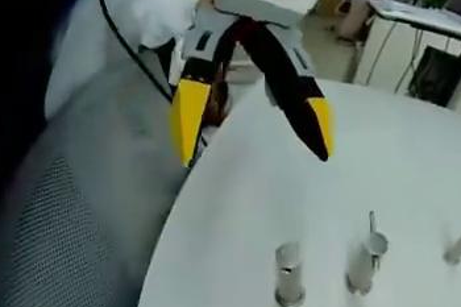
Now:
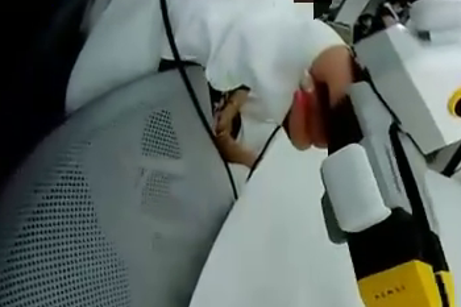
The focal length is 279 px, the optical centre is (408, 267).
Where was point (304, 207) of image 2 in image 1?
[265, 145]
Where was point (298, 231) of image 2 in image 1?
[256, 166]
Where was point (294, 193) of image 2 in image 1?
[256, 135]
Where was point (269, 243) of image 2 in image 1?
[228, 181]
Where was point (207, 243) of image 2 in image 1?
[176, 193]
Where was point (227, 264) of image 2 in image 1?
[189, 206]
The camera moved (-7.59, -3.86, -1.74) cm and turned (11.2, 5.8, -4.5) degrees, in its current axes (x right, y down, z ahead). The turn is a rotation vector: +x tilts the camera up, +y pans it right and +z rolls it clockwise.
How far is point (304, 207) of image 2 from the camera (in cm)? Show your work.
Match in image 1: (265, 145)
Lens distortion: too large to triangulate
Depth by eye ≈ 32.5 cm
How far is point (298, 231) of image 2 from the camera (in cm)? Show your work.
Match in image 1: (256, 166)
Lens distortion: too large to triangulate
Depth by eye ≈ 29.5 cm
